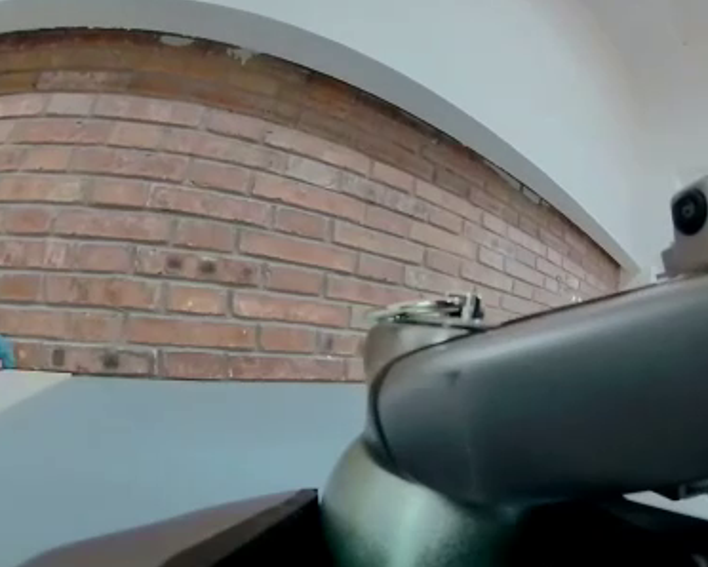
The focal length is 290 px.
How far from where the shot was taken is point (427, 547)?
0.193 feet

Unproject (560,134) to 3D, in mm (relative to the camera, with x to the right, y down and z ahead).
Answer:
(644, -551, 799)

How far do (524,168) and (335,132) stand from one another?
1.735 feet

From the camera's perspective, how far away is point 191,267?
0.531m

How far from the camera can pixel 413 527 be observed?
0.062m

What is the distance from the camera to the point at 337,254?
2.085 feet

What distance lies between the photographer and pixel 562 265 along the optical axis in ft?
3.170

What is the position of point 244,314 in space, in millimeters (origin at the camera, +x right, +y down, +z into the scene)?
(-207, 53, 555)

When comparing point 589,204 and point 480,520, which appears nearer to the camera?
point 480,520

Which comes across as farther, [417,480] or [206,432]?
[206,432]

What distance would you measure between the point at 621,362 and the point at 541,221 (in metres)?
1.125

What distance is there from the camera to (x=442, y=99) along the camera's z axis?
61.2cm

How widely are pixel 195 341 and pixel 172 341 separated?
0.041 meters

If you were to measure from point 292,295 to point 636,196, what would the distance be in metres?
1.738

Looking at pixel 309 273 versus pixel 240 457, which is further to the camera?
pixel 309 273

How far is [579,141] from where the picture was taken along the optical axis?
0.854m

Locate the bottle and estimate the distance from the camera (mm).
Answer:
[393,558], 61 mm

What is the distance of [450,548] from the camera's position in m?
0.057
